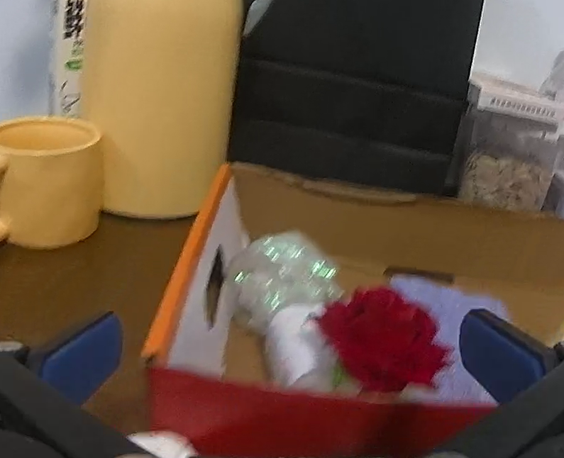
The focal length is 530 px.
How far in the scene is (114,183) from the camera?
429 mm

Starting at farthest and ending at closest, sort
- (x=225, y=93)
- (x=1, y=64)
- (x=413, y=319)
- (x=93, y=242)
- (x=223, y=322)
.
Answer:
1. (x=1, y=64)
2. (x=225, y=93)
3. (x=93, y=242)
4. (x=223, y=322)
5. (x=413, y=319)

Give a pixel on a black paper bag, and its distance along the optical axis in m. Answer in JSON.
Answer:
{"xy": [362, 37], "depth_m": 0.515}

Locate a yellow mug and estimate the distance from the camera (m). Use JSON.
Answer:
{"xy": [42, 186], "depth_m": 0.354}

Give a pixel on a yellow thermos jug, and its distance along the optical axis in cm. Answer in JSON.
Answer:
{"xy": [163, 52], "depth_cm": 39.3}

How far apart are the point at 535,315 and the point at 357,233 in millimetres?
160

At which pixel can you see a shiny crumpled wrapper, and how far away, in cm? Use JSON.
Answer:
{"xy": [284, 271], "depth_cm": 30.2}

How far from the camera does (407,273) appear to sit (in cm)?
41.9

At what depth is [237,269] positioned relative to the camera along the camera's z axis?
31.7 centimetres

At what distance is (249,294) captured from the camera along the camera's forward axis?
12.12 inches

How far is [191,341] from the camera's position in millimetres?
233

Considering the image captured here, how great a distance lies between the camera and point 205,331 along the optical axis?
262mm

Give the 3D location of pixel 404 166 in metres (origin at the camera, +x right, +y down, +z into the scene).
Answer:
(0.131, -0.065, 0.553)

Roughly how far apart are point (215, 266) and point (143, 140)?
0.532ft

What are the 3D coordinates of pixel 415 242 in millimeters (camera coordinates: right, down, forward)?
(105, 12, 410)

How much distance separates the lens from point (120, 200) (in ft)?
1.422

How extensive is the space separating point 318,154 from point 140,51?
23.8 centimetres

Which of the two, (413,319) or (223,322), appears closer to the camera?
(413,319)

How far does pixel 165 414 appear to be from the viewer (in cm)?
19.2

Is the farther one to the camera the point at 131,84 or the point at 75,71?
the point at 75,71

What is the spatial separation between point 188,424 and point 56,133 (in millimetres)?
313
